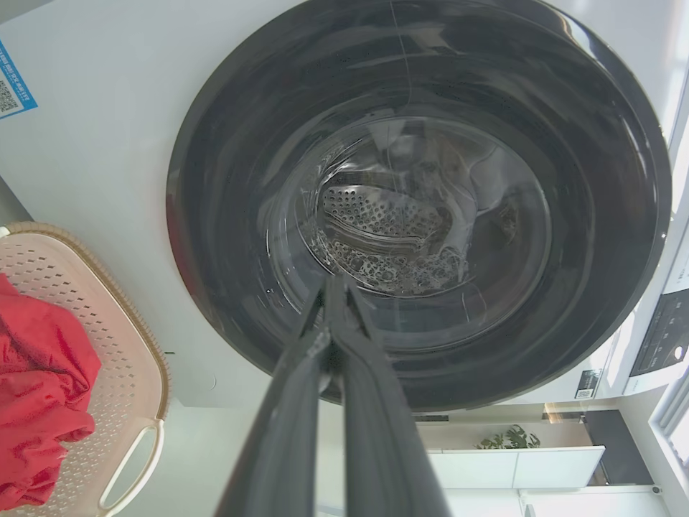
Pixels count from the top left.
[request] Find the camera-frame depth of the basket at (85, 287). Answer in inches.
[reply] I'd say 14.7 in.
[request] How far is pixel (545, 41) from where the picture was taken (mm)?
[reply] I'd say 261 mm.
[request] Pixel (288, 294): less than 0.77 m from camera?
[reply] yep
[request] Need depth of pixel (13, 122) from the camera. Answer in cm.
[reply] I'd estimate 32.9 cm.
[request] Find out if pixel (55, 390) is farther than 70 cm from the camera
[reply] nope
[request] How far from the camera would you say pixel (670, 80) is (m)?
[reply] Its depth is about 0.287 m.
